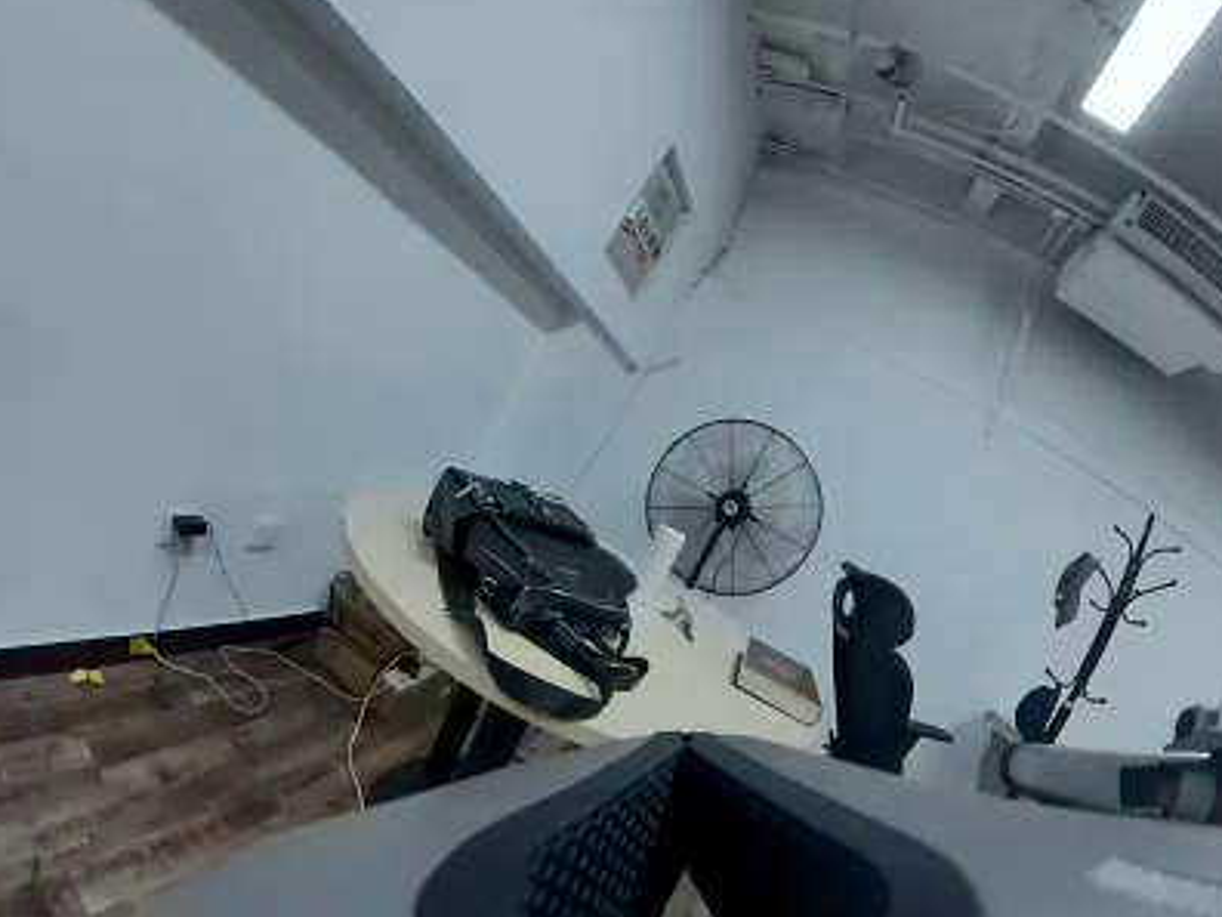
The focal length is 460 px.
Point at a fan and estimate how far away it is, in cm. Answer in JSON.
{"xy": [739, 489], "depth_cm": 197.1}
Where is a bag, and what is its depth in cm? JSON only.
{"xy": [510, 544], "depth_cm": 56.8}
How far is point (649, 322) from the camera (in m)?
2.080
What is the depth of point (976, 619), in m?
1.930
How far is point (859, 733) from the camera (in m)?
0.928
